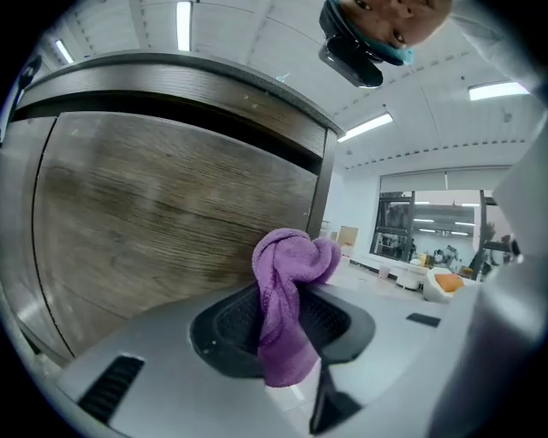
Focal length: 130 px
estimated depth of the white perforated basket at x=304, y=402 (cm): Not in the image
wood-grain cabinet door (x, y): x=155, y=223
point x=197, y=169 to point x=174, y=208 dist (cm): 4
